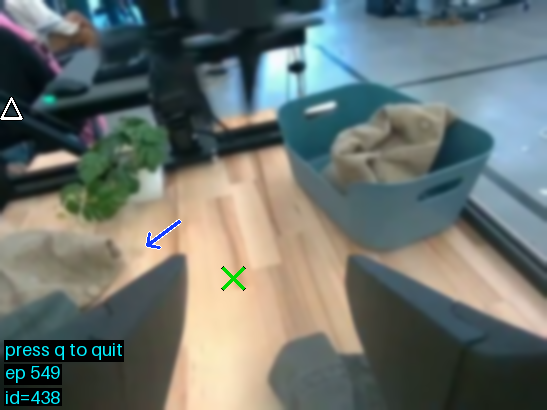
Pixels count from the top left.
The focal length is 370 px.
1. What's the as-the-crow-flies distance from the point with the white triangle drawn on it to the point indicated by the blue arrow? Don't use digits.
thirty-eight centimetres
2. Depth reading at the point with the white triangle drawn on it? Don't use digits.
sixty-two centimetres
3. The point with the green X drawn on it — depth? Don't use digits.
forty-seven centimetres
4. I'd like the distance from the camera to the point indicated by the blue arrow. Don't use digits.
fifty-four centimetres
